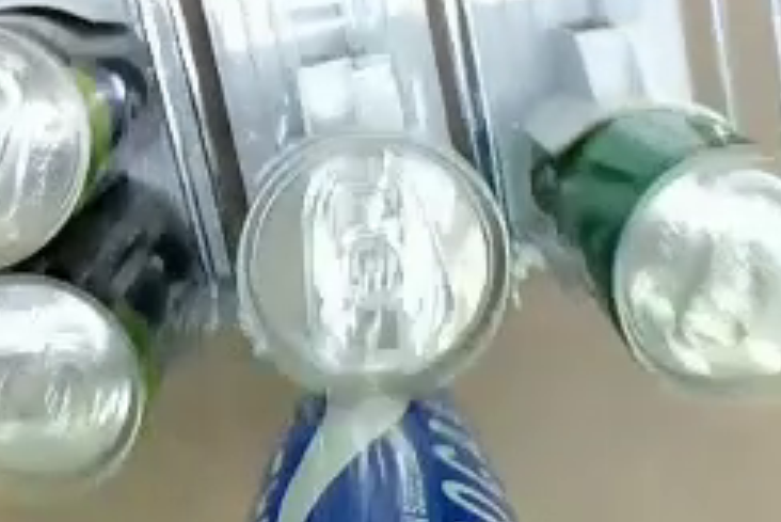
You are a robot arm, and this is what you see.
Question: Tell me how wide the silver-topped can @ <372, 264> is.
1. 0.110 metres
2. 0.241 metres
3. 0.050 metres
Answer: 3.

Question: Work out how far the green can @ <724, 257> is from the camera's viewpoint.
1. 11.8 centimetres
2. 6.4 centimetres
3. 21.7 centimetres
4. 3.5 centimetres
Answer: 3.

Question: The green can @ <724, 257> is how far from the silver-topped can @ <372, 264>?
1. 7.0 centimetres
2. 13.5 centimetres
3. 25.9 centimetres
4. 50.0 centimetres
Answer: 1.

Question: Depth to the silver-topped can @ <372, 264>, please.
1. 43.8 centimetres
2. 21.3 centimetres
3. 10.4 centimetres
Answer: 2.

